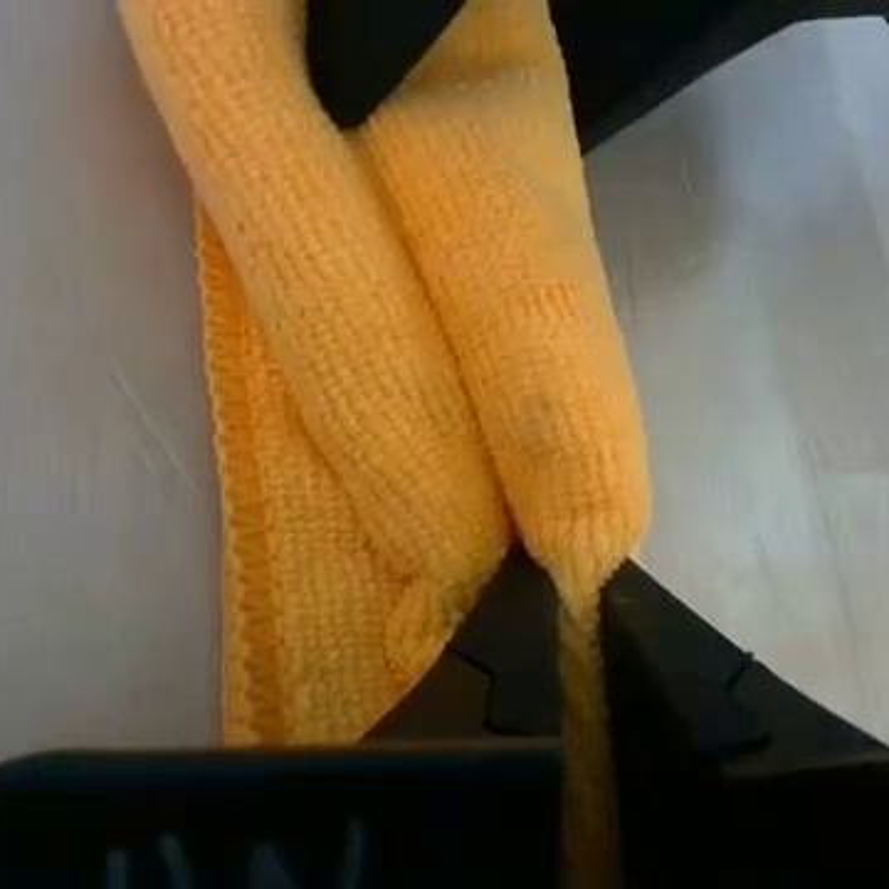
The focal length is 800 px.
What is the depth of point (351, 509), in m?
0.10
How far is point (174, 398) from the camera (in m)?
0.10
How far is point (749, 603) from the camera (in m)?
0.14
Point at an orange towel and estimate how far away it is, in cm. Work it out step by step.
Location: (428, 403)
Edges: (218, 460), (636, 400)
Size in pixels = sqrt((636 - 218)^2 + (460 - 400)^2) = 422 px
Real size: about 5.3 cm
Distance = focal length * real size / size in pixels = 800 * 5.3 / 422 = 10.0 cm
